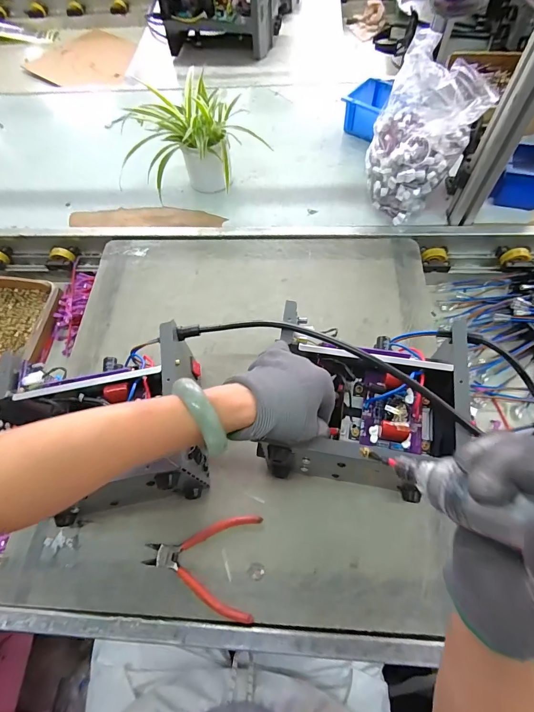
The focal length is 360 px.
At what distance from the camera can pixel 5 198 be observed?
30.67 inches

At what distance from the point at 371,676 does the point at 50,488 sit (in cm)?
49.1

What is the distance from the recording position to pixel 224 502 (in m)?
0.476

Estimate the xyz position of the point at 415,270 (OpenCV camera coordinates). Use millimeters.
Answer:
(261, -151, 628)

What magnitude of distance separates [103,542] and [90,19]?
168.6cm

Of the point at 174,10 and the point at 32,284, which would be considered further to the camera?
the point at 174,10

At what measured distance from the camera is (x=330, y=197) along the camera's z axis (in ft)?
2.317

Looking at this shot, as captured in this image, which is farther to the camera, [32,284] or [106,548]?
[32,284]

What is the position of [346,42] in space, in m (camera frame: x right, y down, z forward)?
(0.230, -0.903, 1.027)

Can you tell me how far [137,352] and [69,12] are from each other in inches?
60.52

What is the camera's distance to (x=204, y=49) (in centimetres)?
100.0

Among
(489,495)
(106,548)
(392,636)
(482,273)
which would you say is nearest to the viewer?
(489,495)

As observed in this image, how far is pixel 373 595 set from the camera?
1.375 ft

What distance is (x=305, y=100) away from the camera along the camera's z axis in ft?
2.863

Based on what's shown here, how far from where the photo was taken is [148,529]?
1.524 ft

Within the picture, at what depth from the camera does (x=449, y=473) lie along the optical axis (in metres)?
0.227

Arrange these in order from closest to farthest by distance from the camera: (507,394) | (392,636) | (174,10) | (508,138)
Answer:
(392,636) → (508,138) → (507,394) → (174,10)

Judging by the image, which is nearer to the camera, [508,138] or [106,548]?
[106,548]

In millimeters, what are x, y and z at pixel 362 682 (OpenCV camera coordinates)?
(121, 416, 454)

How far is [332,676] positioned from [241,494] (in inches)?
10.13

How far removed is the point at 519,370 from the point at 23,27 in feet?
6.387

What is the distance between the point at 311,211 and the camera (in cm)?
69.8

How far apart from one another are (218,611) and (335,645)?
13.6 centimetres
